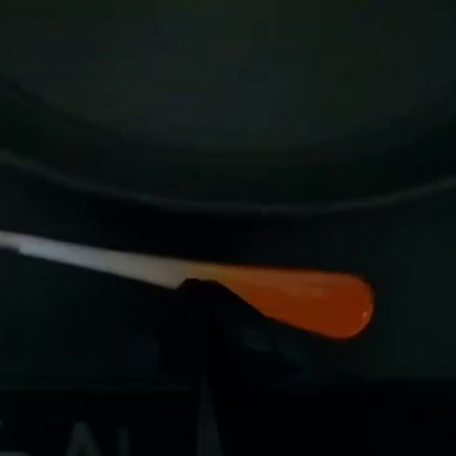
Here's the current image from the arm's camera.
Depth-wise, along the approach, the fork near (80, 255) lies in front of the fingers by 8 millimetres.
Depth-wise, along the approach, the metal shaft near (142, 266) lies in front of the fingers by 8 millimetres.
The in-plane displacement between the gripper axis and the metal shaft near (142, 266) amounts to 18 millimetres left and 7 millimetres up.
